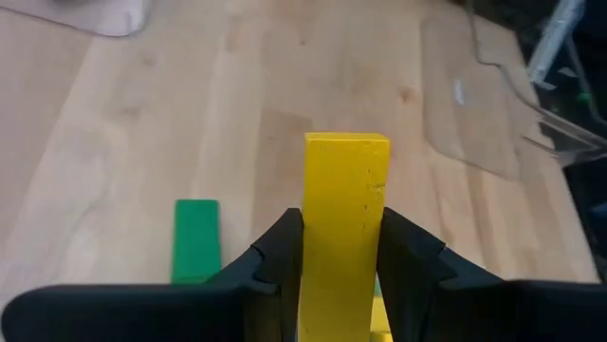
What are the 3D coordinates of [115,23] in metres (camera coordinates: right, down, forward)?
(-0.157, -0.124, 0.250)

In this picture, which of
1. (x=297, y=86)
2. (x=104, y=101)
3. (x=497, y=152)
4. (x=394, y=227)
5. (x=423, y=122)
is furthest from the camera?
(x=497, y=152)

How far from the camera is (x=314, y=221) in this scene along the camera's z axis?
0.091 metres

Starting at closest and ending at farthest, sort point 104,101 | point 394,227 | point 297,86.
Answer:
point 394,227 < point 104,101 < point 297,86

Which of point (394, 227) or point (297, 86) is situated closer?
point (394, 227)

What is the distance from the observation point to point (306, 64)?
1.031 ft

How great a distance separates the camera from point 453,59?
0.421 metres

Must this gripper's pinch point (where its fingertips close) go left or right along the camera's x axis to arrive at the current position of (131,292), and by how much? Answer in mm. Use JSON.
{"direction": "left", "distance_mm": 31}

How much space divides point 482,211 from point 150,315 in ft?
1.192

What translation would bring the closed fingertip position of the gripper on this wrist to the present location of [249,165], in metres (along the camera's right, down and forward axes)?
(-0.055, -0.026, 0.139)

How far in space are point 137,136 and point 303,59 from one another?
17.6 centimetres

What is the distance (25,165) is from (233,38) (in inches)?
7.57

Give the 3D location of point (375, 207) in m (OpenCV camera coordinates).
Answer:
(0.020, 0.010, 0.091)

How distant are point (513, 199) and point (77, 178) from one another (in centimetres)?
42.6

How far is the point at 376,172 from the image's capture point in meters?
0.088

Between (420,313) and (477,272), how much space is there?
0.015m

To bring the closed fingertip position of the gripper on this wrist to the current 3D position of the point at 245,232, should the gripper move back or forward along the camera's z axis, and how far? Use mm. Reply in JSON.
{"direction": "forward", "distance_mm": 118}

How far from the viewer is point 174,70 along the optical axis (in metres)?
0.255

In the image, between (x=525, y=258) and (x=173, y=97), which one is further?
(x=525, y=258)

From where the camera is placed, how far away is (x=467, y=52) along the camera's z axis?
442mm

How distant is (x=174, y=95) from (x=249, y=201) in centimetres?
10.6

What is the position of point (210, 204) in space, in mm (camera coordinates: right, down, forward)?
(-69, 22, 222)

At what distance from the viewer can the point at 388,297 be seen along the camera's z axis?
0.086 meters

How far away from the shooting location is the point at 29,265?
6.85 inches

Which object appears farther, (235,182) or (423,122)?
(423,122)

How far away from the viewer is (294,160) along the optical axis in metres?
0.266

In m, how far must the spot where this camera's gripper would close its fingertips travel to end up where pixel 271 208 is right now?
0.138
